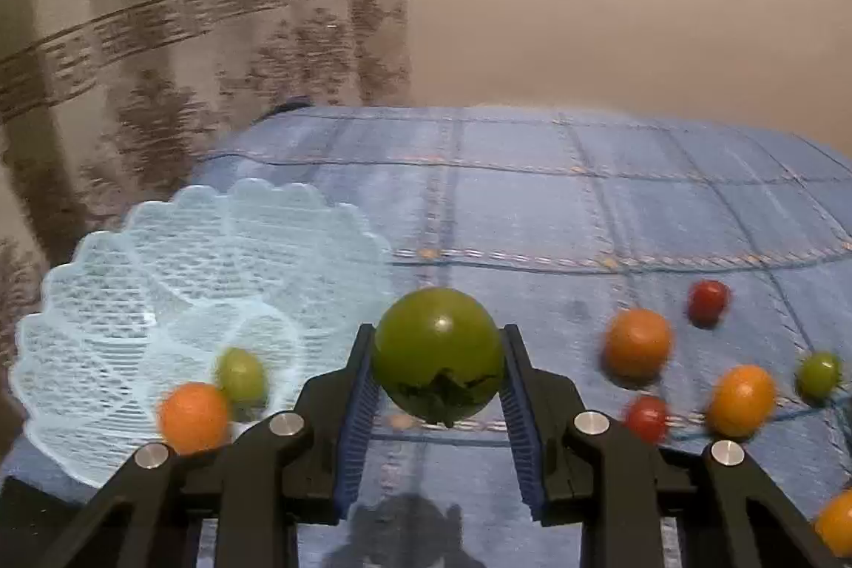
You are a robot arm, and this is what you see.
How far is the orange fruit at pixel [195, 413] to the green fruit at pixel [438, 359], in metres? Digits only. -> 0.139
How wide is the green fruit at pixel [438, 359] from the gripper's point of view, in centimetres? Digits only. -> 3.2
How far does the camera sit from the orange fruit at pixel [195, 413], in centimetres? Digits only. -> 16.9
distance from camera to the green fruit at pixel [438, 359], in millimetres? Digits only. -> 97
